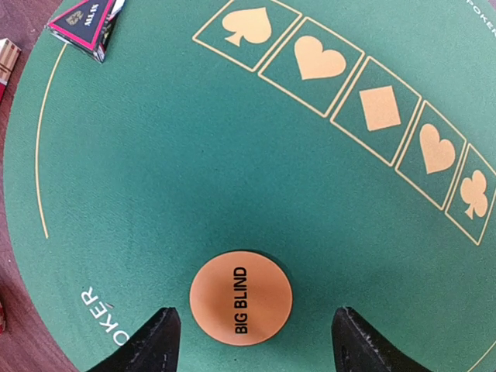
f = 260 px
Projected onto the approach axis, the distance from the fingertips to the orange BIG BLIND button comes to 0.024 meters.
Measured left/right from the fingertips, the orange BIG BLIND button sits 0.007 meters left.
